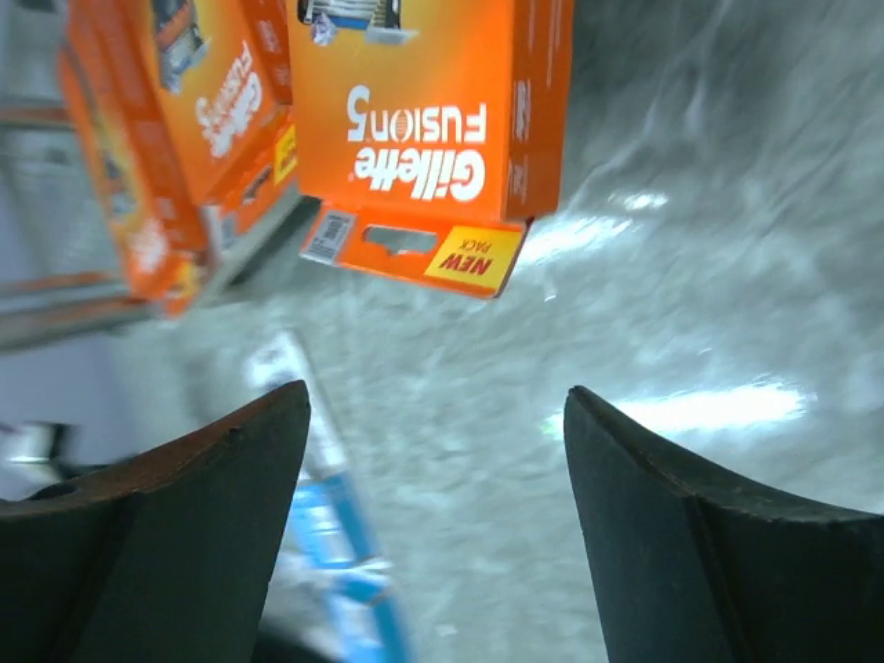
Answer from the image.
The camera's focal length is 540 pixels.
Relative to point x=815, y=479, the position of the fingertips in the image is higher.
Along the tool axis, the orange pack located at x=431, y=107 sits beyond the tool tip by 6.4cm.
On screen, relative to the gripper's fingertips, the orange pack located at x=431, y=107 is higher.
